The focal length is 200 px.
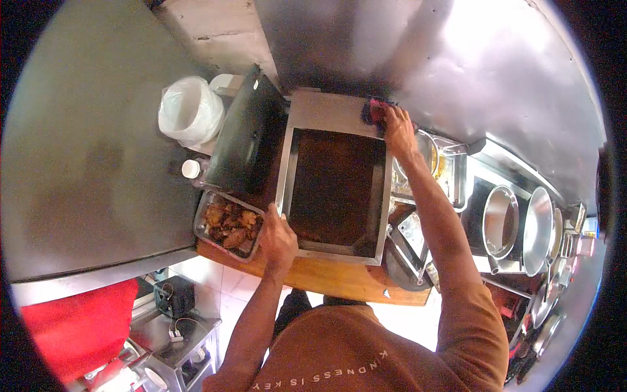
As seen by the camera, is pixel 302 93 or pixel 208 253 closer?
pixel 302 93

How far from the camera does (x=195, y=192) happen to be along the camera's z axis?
60.3 centimetres

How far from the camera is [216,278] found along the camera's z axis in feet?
4.495

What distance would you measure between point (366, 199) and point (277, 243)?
1.118ft

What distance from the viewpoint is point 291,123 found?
1.666ft

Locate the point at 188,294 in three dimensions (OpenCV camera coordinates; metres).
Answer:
(-0.909, 0.790, 1.229)

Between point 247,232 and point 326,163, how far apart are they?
34.3cm

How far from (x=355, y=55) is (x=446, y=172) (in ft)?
1.688

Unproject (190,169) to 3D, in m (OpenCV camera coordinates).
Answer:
(-0.253, -0.053, 0.391)

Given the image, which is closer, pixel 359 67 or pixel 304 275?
pixel 359 67

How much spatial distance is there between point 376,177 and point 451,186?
0.305 meters

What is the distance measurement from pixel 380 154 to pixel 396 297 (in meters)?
0.510

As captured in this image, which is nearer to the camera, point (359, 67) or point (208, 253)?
point (359, 67)

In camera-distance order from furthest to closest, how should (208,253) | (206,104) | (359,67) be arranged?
1. (208,253)
2. (359,67)
3. (206,104)

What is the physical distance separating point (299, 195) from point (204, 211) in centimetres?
34.3

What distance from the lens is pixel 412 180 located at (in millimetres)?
387

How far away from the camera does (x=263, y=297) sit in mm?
385

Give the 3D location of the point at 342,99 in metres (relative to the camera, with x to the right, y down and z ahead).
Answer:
(0.106, -0.260, 0.507)

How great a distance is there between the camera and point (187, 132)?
1.173ft

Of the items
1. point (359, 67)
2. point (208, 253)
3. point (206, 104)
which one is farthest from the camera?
point (208, 253)

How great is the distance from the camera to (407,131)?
1.326 feet

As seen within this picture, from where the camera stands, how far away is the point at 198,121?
35.7cm

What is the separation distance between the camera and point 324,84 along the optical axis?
0.502 metres
